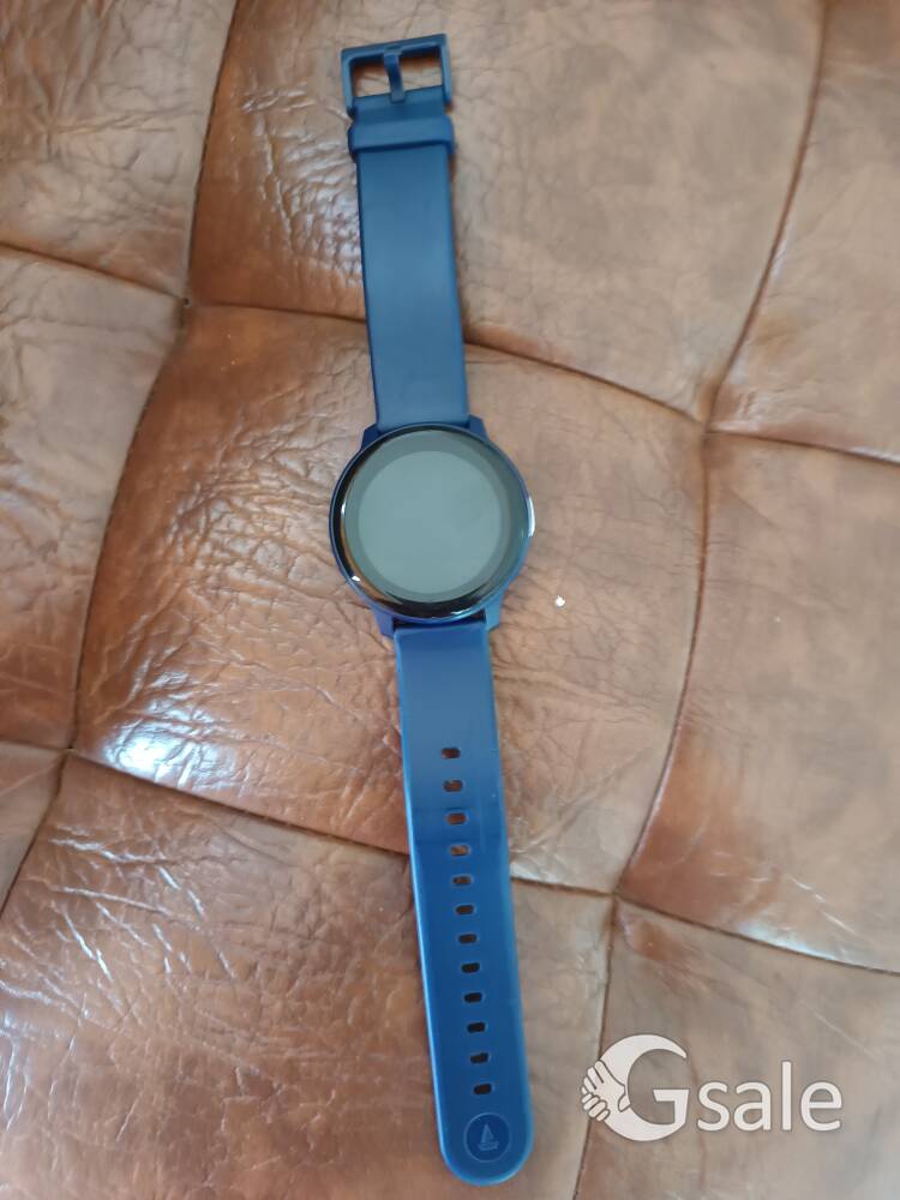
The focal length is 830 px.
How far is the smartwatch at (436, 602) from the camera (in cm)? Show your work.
Endpoints: (436, 36), (436, 1124)
Real span ≈ 25.5 cm
Span in pixels = 1124 - 36 = 1088 px
Distance from the camera = focal length · real span / span in pixels = 830 · 25.5 / 1088 = 19.5 cm
